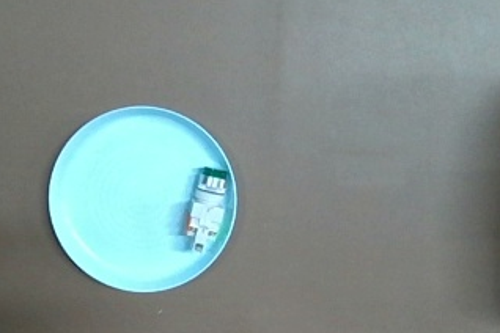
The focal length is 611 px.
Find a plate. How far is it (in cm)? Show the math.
Position in the image: (125, 201)
Edges: (76, 132), (209, 265)
Span in the image = √((209 - 76)² + (265 - 132)²) = 188 px
Real span ≈ 18.6 cm
Depth = focal length × real span / span in the image = 611 × 18.6 / 188 = 60.5 cm
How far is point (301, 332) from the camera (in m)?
0.64
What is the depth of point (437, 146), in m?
0.60
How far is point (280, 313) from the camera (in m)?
0.63
